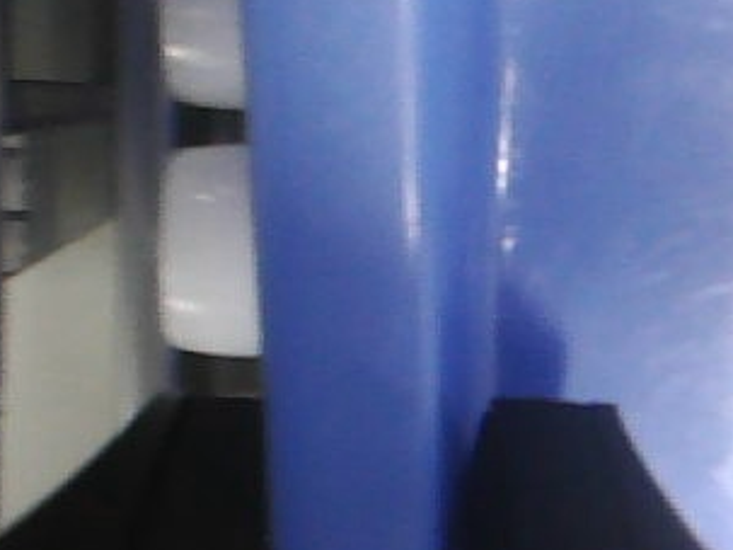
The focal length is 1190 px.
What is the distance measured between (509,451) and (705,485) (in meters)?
0.058

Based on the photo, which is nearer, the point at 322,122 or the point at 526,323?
the point at 322,122

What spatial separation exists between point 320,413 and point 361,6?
2.9 centimetres

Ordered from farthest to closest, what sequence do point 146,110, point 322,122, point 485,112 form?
point 146,110 > point 485,112 > point 322,122

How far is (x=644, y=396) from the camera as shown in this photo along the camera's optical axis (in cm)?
14.5

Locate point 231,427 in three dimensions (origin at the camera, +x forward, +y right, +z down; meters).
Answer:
(0.097, -0.011, 0.012)

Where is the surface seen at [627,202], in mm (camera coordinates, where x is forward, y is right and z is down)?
(139, 30, -9)

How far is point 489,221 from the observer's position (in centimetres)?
13.9

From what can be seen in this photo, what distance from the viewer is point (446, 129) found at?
3.72 inches

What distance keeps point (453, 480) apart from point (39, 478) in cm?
11.9

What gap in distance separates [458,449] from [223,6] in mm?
84

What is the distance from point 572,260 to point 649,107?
0.020 metres

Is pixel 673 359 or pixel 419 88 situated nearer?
pixel 419 88

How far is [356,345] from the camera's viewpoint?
87 mm

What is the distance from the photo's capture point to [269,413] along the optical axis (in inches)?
3.46

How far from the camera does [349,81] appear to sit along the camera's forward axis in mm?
82

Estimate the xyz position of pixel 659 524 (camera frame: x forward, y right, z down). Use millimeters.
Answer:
(89, 22, 18)

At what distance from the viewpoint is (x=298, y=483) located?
0.088 m

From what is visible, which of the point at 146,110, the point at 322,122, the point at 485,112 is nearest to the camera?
the point at 322,122

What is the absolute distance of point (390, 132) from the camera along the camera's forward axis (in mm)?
84

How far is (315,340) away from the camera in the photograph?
0.087m

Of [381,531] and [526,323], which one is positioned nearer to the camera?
[381,531]

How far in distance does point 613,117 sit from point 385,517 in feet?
0.215
